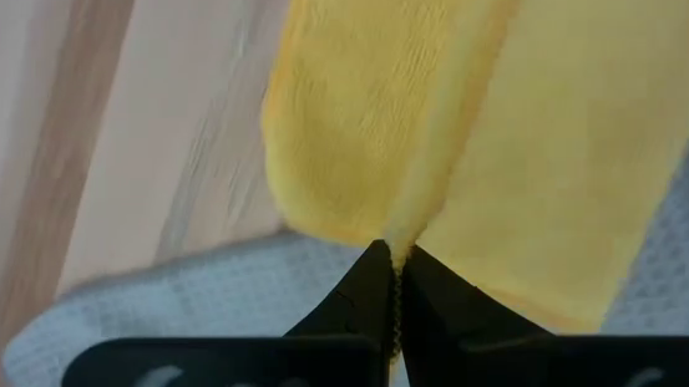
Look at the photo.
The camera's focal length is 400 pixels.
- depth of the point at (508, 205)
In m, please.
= 0.160
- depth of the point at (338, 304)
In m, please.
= 0.068
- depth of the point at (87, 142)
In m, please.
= 0.189
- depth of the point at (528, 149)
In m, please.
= 0.154
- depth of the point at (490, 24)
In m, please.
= 0.145
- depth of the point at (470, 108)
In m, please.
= 0.154
